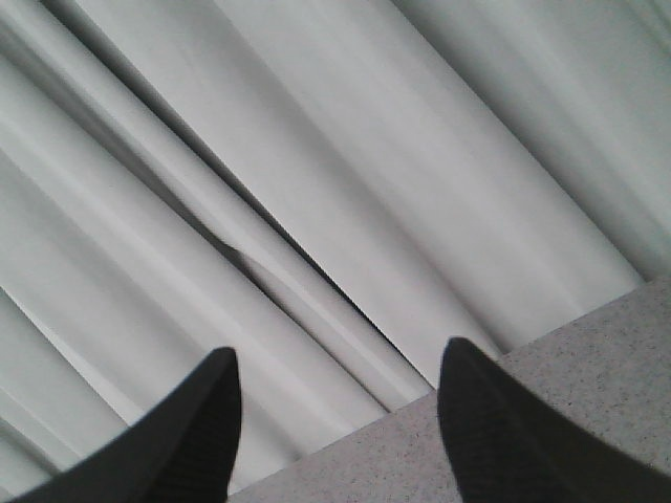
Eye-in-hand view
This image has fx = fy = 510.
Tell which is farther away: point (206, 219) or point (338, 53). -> Point (206, 219) sits farther back.
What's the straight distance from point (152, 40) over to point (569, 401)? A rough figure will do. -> It comes to 547 mm.
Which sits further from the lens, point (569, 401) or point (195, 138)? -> Point (195, 138) is farther.
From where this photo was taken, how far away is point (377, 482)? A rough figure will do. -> Its depth is about 582 mm.
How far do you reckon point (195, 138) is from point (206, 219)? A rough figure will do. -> Around 98 mm, point to point.
